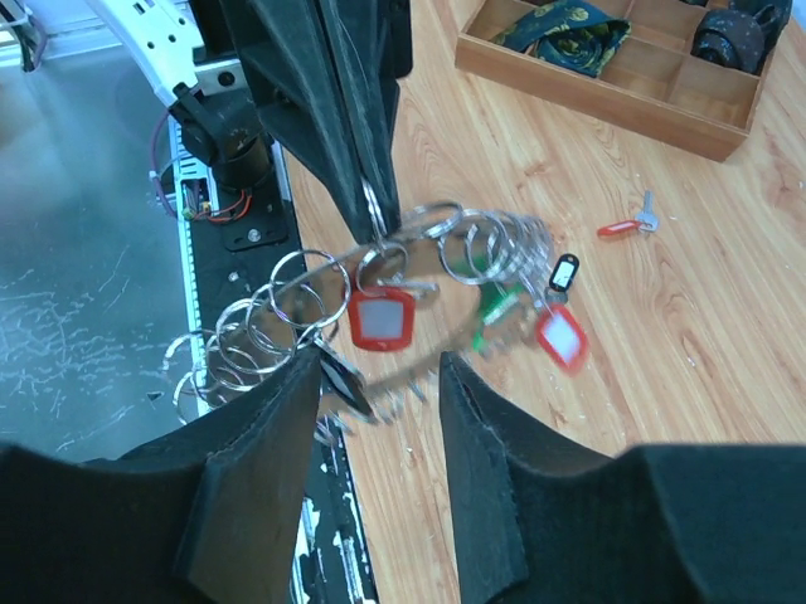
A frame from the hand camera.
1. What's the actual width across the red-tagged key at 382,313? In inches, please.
0.7 inches
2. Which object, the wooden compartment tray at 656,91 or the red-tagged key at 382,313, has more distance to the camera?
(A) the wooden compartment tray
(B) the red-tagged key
(A) the wooden compartment tray
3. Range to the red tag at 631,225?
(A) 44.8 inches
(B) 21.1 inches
(B) 21.1 inches
